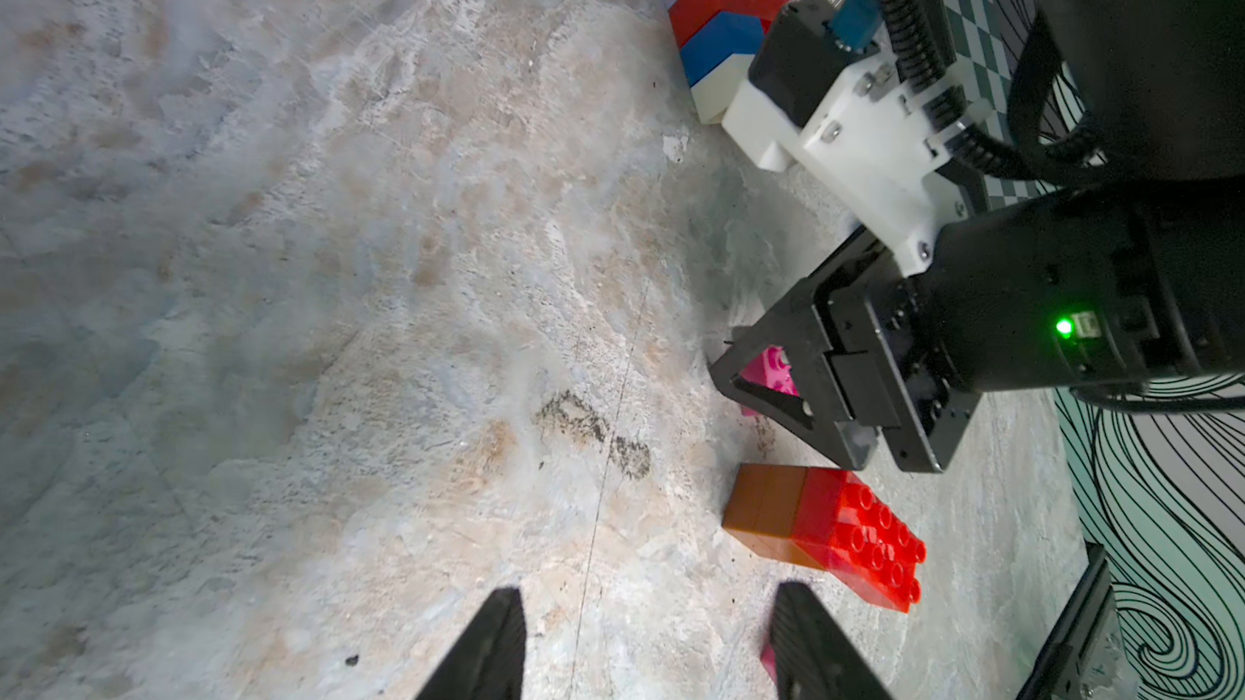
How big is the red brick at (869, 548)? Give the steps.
True span ≈ 6.6 cm
Edge pixels: (804, 490), (920, 594)
Apparent span = √((920 - 804)² + (594 - 490)²) = 156 px
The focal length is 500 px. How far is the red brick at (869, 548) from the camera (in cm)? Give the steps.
Depth = focal length · true span / apparent span = 500 · 6.6 / 156 = 21.2 cm
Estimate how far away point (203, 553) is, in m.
0.12
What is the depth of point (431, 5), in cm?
18.5
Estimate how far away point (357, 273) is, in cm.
15.6
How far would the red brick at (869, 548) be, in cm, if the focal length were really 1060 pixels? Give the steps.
Depth = focal length · true span / apparent span = 1060 · 6.6 / 156 = 44.8 cm
